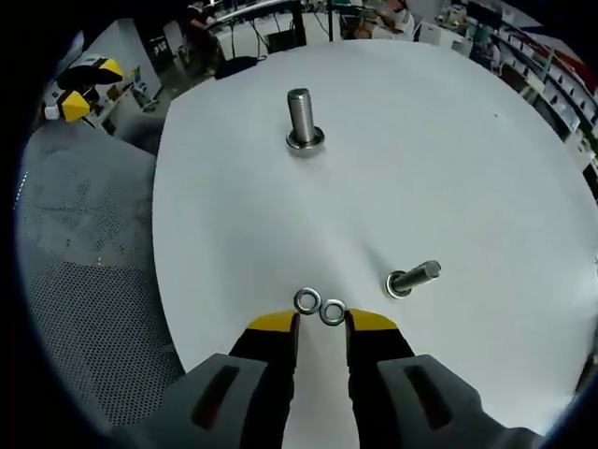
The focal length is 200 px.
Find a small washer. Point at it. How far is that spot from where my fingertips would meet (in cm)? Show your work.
Where the fingertips would meet: at (330, 305), depth ≈ 12.8 cm
Small washer: at (308, 311), depth ≈ 12.9 cm
Forward = object depth - fingertip depth = 12.9 - 12.8 = 0.1 cm
Right of the fingertips ≈ -1.5 cm
Down from the fingertips ≈ 0.5 cm
Straight-line distance = √(forward² + right² + down²) = √(0.1² + (-1.5)² + 0.5²) = 1.6 cm
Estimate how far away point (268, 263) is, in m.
0.147
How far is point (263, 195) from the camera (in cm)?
17.3
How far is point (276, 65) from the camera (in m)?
0.326
